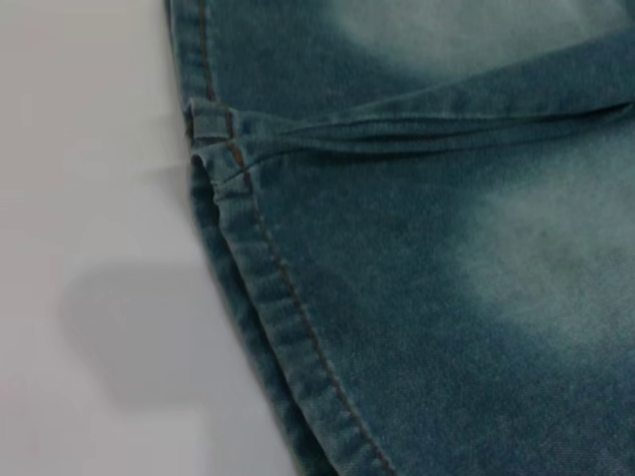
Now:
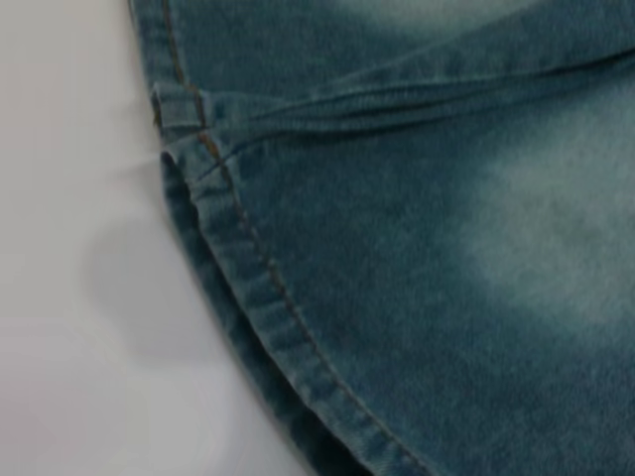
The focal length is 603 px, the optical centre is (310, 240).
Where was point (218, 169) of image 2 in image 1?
[242, 175]
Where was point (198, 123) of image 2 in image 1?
[227, 135]
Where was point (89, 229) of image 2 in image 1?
[119, 220]
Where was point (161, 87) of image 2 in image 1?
[195, 102]
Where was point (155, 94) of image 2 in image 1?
[189, 108]
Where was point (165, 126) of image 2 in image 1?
[196, 136]
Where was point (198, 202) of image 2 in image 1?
[221, 203]
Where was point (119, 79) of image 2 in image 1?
[155, 94]
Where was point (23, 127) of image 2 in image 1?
[66, 127]
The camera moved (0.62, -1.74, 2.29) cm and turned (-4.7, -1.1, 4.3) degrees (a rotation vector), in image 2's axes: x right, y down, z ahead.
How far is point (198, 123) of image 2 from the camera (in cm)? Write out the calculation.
Same point in image 1: (227, 135)
Lens distortion: small
Corrected for the turn = (227, 135) rotated by (4.7, 1.1, -4.3) degrees = (228, 90)
Disparity in y = 90 - 123 = -33 px
Pixels from centre = 90 - 240 = -150 px
Depth = (focal length * move down - pixels from centre * move ahead) / disparity = (603 * (-1.74) - (-150) * 2.29) / (-33) = (-1049.22 - (-343.5)) / (-33) = -705.72 / (-33) = 21.4 cm
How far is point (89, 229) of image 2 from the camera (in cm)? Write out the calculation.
Same point in image 1: (119, 220)
Lens distortion: small
Corrected for the turn = (119, 220) rotated by (4.7, 1.1, -4.3) degrees = (128, 185)
Disparity in y = 185 - 229 = -44 px
Pixels from centre = 185 - 240 = -55 px
Depth = (focal length * move down - pixels from centre * move ahead) / disparity = (603 * (-1.74) - (-55) * 2.29) / (-44) = (-1049.22 - (-125.95)) / (-44) = -923.27 / (-44) = 21.0 cm
